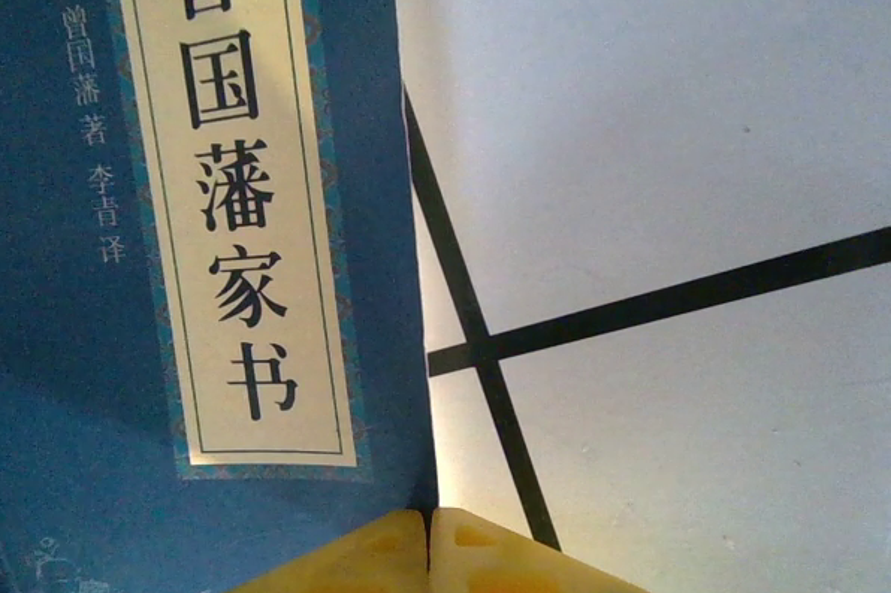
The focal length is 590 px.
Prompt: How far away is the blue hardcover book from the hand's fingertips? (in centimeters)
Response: 4.6 centimetres.

